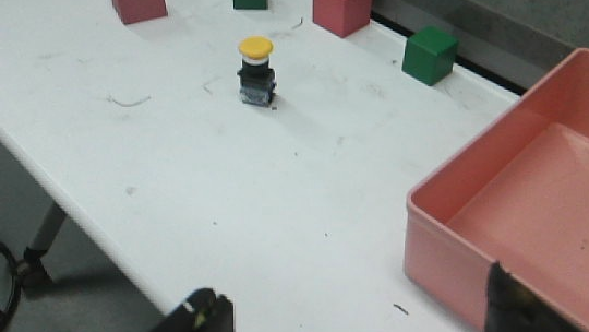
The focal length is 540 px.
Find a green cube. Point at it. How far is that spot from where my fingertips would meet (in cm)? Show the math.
Where the fingertips would meet: pixel (359, 323), depth ≈ 11.7 cm
Green cube: pixel (430, 49), depth ≈ 65.5 cm
Ahead = object depth − fingertip depth = 65.5 − 11.7 = 53.8 cm
Right of the fingertips ≈ 10.0 cm
Down from the fingertips ≈ -18.6 cm
Distance = √(ahead² + right² + down²) = √(53.8² + 10.0² + (-18.6)²) = 57.8 cm
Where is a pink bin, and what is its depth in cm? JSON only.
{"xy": [575, 191], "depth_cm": 56.7}
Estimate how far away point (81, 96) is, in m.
0.626
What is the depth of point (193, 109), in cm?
62.5
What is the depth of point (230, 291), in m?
0.467
